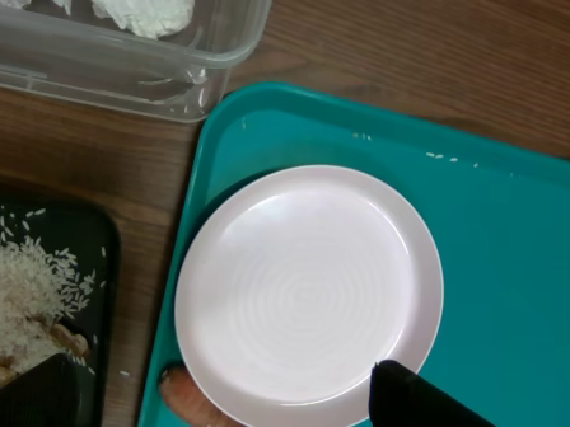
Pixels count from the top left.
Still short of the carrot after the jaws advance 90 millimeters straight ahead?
Yes.
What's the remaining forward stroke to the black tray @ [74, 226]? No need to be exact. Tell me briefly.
Roughly 166 millimeters ahead of the tips.
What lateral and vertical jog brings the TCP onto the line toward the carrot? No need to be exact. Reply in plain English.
Needs 22 millimeters left and 149 millimeters down to point at the carrot.
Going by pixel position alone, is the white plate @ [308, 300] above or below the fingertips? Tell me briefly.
In the picture, the white plate @ [308, 300] is above the fingertips.
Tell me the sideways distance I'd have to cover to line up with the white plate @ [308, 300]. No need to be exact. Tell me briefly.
58 millimeters right, more or less.
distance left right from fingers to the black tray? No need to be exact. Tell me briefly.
97 millimeters left or so.
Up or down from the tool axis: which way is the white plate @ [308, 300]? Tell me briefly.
You'd move down.
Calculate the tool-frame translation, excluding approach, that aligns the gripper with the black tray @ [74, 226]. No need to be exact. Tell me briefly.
Go 97 millimeters left and 42 millimeters down.
